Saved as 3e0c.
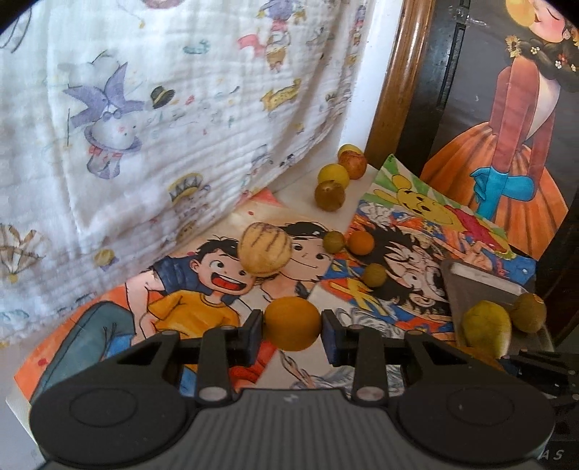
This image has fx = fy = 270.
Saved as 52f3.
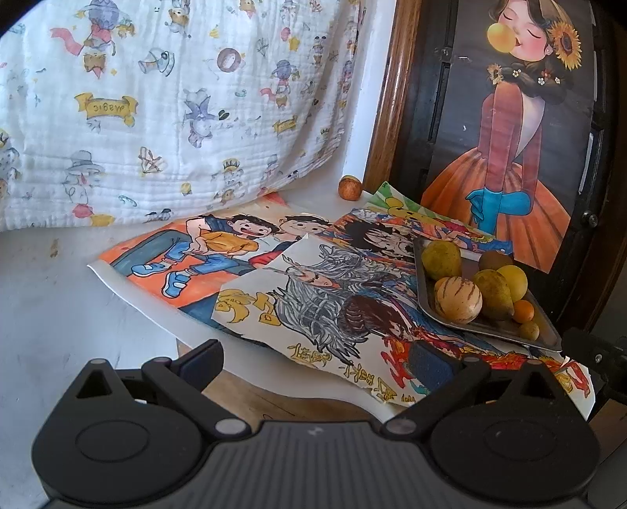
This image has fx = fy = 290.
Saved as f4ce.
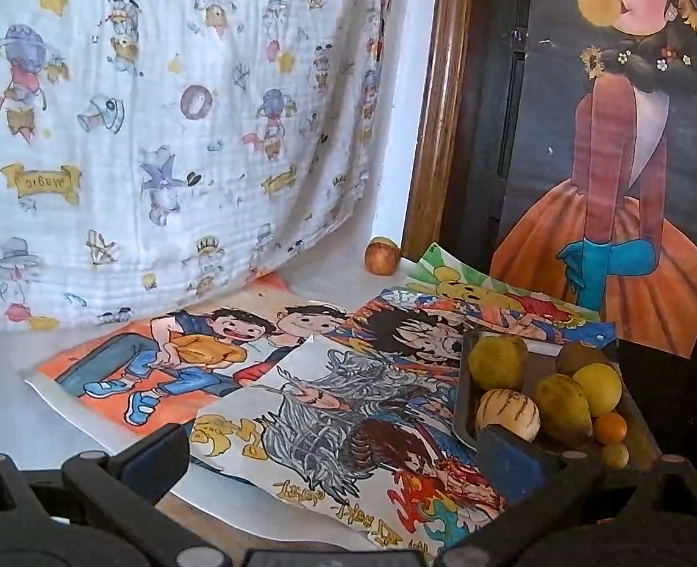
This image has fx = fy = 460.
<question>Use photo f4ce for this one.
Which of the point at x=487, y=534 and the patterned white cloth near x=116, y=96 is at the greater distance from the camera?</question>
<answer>patterned white cloth near x=116, y=96</answer>
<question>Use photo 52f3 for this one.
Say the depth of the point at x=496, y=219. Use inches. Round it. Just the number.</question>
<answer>35</answer>
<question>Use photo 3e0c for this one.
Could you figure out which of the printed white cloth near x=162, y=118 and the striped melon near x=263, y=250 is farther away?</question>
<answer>striped melon</answer>
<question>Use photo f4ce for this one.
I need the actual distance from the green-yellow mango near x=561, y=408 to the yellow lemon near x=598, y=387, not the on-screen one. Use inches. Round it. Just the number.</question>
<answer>3</answer>
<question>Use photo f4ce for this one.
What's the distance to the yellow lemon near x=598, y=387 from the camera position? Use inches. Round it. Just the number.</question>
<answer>15</answer>
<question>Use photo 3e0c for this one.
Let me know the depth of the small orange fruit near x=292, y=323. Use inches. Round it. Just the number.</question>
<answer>5</answer>
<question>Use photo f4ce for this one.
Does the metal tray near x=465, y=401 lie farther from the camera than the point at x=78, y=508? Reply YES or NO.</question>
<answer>YES</answer>
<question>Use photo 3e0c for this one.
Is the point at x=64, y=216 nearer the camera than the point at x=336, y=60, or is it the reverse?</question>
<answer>point at x=64, y=216</answer>
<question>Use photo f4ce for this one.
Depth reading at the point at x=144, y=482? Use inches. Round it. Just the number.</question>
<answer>4</answer>
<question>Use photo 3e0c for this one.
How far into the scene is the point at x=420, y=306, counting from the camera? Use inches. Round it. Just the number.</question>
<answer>11</answer>
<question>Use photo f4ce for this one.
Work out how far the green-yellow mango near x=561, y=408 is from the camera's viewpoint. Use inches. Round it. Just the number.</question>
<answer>14</answer>
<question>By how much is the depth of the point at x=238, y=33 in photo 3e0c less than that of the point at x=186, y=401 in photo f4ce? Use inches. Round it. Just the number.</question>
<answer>7</answer>
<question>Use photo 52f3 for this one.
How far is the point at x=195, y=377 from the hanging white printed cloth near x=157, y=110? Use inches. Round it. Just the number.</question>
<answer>11</answer>
